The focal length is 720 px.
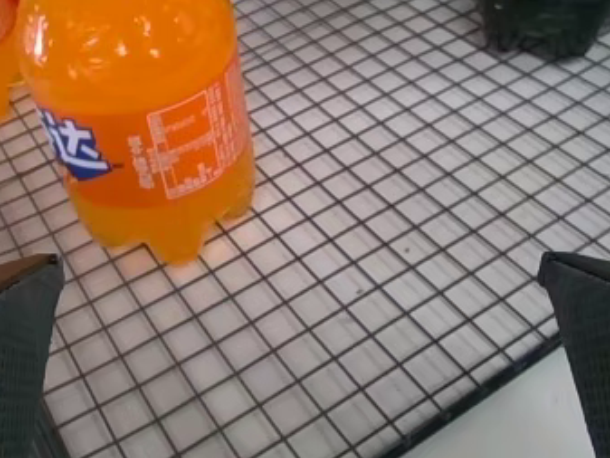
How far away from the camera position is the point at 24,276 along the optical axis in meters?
0.092

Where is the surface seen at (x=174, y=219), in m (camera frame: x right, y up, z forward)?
(-0.040, 0.003, 0.217)

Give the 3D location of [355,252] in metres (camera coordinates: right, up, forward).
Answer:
(0.016, -0.008, 0.238)

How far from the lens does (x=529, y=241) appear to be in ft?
0.772

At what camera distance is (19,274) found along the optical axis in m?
0.091

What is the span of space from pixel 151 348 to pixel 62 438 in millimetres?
37

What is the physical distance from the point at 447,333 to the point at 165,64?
111 millimetres

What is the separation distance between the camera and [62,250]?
245mm

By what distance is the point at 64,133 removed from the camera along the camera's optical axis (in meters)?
0.191

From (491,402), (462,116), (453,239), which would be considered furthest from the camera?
(462,116)

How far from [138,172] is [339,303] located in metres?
0.073

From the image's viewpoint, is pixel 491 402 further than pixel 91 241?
No

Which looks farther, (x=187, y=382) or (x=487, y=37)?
(x=487, y=37)

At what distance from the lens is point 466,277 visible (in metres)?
0.227

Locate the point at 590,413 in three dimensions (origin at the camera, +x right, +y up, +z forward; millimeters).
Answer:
(37, -24, 96)

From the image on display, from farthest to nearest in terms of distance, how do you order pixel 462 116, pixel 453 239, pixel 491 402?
1. pixel 462 116
2. pixel 453 239
3. pixel 491 402

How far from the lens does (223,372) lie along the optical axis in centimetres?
21.1

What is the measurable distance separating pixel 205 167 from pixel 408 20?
0.521 feet

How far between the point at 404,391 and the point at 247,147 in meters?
0.089

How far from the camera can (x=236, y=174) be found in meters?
0.223

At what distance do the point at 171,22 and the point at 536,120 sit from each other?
0.154 m

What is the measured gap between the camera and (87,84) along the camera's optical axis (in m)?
0.178

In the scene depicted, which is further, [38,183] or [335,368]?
[38,183]
